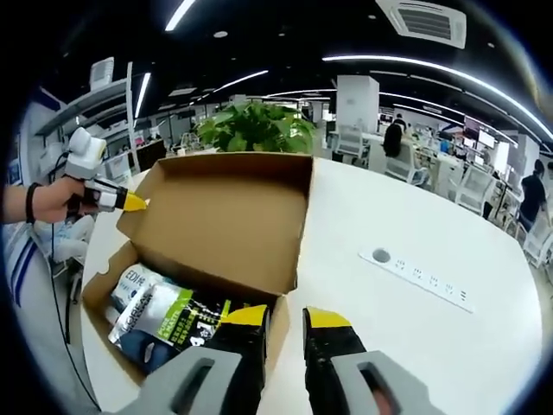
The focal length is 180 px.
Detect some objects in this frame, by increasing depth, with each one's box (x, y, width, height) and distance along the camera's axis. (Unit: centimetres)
1. open brown cardboard box: [83, 153, 230, 231]; 22.1 cm
2. white power strip: [359, 248, 115, 65]; 29.7 cm
3. green potted plant: [196, 102, 119, 51]; 45.9 cm
4. white office chair: [385, 141, 43, 45]; 187.4 cm
5. white office chair: [335, 125, 30, 34]; 279.0 cm

